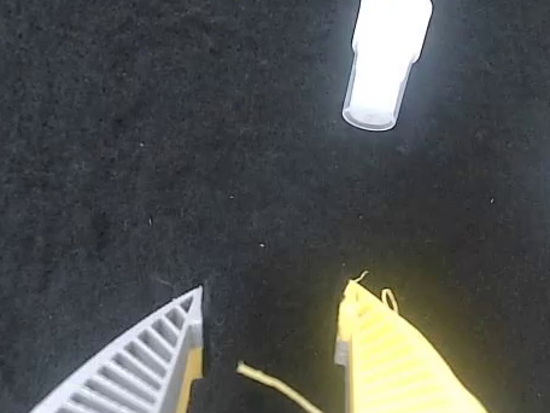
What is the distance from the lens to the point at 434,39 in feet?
0.658

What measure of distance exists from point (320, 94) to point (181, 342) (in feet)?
0.349

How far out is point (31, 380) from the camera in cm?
15.0

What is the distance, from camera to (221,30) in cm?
18.8

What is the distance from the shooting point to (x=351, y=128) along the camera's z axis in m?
0.186

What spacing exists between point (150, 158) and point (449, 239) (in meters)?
0.100

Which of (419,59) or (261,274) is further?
(419,59)

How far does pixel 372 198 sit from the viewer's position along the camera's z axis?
181 millimetres

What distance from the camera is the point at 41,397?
14.9 centimetres

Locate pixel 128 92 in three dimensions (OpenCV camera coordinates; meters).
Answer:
(-0.047, -0.036, 0.176)

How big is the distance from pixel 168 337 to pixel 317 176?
0.271 ft

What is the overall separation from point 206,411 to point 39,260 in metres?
0.065

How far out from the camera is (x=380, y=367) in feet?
0.341

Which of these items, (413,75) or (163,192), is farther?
(413,75)

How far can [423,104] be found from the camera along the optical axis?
193 millimetres

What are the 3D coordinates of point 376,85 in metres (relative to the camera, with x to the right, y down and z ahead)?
(0.033, -0.040, 0.183)

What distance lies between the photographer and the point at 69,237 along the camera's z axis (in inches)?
6.36

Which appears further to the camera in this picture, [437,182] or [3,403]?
[437,182]

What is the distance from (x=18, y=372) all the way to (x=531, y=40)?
0.205 meters

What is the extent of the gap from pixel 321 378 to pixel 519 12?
153 mm

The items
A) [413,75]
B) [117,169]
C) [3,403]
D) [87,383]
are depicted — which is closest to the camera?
[87,383]

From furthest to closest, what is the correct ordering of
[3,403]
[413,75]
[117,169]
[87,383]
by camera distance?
1. [413,75]
2. [117,169]
3. [3,403]
4. [87,383]

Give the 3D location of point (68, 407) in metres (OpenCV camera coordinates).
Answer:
(-0.034, 0.033, 0.090)
